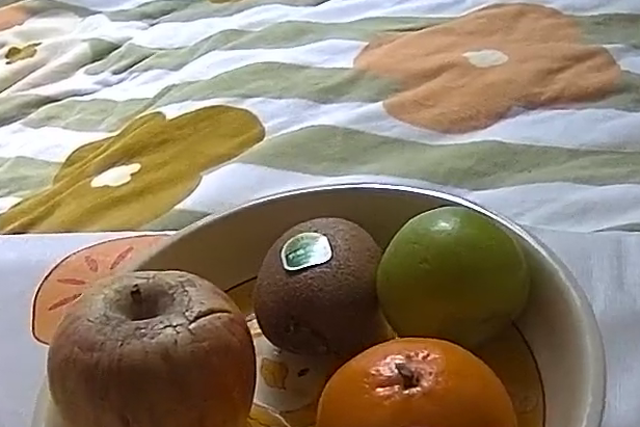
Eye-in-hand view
If I nudge the green apple at <450, 276> closer to the kiwi at <317, 282>, which way does it travel in the photo, right or left? left
Suppose the image is mirrored so that its left and right trade places. Is the green apple at <450, 276> then on the right or left side? left
